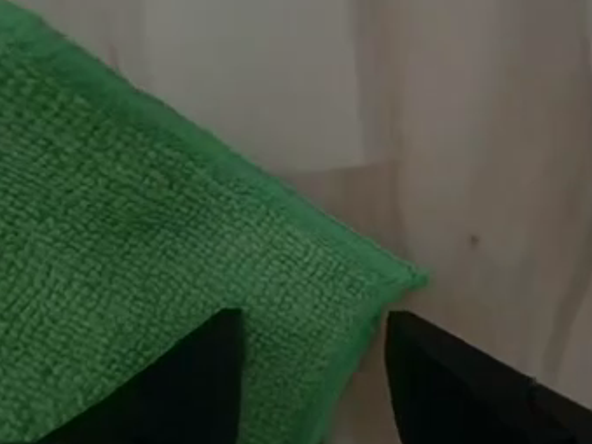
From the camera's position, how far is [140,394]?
68 mm

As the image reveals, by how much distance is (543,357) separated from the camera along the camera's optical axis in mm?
128

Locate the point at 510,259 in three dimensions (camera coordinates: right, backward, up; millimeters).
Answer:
(47, -127, -8)

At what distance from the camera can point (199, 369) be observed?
7.7 cm

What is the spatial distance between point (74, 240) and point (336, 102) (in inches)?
2.33

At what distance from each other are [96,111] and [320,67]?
0.046 m

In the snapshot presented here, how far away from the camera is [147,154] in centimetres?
10.5

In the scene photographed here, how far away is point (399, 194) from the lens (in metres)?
0.122

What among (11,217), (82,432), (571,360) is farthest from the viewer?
(571,360)

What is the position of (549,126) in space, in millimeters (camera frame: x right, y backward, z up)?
(56, -129, 21)

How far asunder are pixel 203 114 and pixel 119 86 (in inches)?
0.68

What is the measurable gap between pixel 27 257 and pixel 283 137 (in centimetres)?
5.5

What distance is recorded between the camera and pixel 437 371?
3.20 inches

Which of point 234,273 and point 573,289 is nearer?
point 234,273

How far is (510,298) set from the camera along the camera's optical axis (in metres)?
0.127

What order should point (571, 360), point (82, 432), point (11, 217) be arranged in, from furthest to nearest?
1. point (571, 360)
2. point (11, 217)
3. point (82, 432)

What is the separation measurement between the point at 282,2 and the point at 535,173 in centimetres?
6.7

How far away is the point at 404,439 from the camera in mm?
96

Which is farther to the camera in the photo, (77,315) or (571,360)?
(571,360)

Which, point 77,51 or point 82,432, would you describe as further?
point 77,51

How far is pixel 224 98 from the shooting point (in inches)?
4.51

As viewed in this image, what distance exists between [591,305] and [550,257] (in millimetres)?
15

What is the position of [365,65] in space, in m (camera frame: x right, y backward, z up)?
(0.014, -0.120, 0.033)
